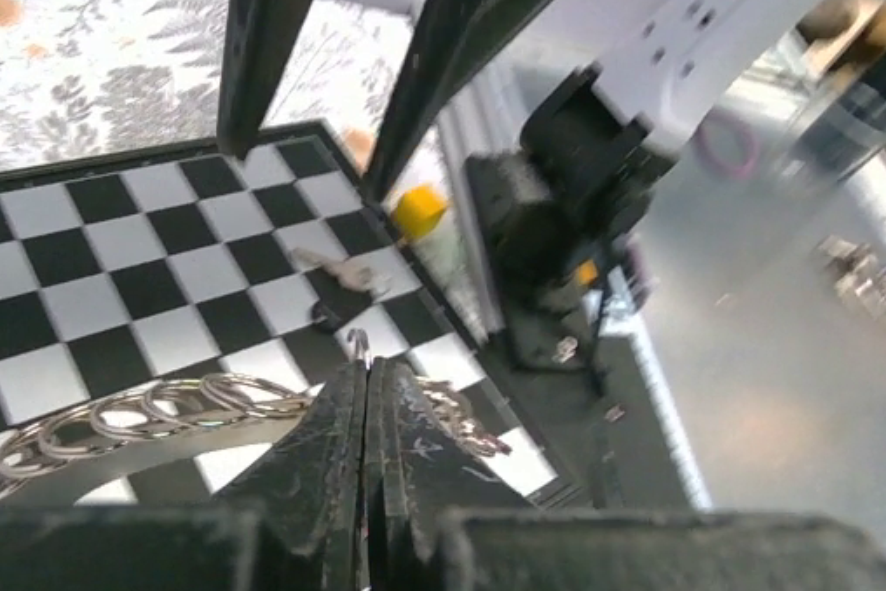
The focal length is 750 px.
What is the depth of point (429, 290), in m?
0.489
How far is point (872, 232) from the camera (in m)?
0.761
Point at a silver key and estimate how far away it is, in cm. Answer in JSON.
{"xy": [354, 276], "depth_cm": 47.1}
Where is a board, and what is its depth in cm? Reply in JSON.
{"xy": [53, 285], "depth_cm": 40.0}
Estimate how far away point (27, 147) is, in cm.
47.6
